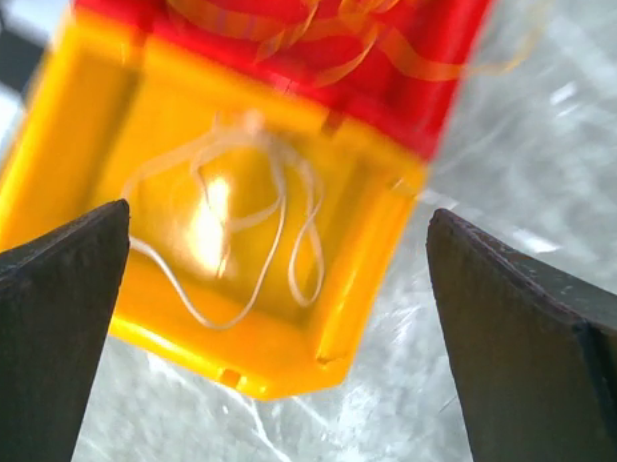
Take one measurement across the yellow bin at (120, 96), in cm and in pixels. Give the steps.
Physical size ≈ 17.7 cm
Edges: (18, 138), (376, 289)
Size in pixels = √((376 − 18)² + (289 − 138)²) = 389 px
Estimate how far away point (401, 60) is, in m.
0.286
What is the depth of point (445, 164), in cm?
29.7
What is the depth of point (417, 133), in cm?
24.7
